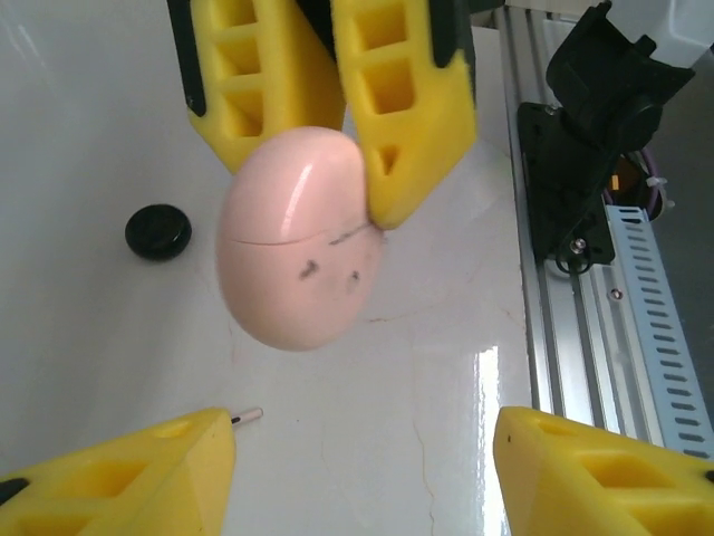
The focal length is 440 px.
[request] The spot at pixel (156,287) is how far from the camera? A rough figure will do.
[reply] 34 cm, roughly.
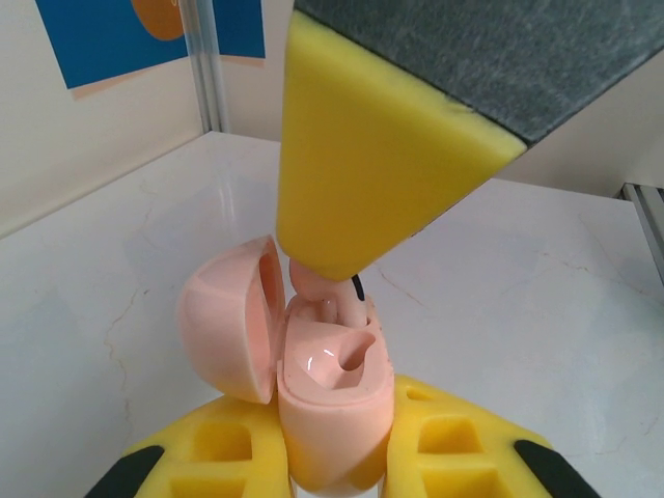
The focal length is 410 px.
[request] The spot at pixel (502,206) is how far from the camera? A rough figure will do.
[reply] 54 cm, roughly.
